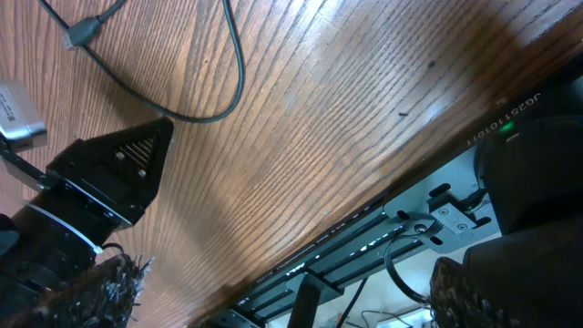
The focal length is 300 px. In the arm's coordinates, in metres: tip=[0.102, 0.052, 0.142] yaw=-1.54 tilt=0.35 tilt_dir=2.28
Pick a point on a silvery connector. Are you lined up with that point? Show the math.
Silvery connector: at (23, 128)
Where the gripper would land: (349, 87)
Offset right in the picture ~ -0.206 m
Offset up in the picture ~ -0.017 m
Picture right, in the arm's axes = (cos(yaw), sin(yaw)) = (cos(-1.54), sin(-1.54)) = (0.031, -1.000)
Picture up, in the arm's axes = (-sin(yaw), cos(yaw)) = (1.000, 0.031)
Move = offset right * picture right + offset up * picture up = -0.206 * (0.031, -1.000) + (-0.017) * (1.000, 0.031) = (-0.023, 0.205) m
Target = tip + move = (0.102, 0.052) + (-0.023, 0.205) = (0.079, 0.257) m
Length of the move = sqrt((-0.023)**2 + 0.205**2) = 0.206 m
Lined up (within 0.02 m)? 0.206 >= 0.02, so no
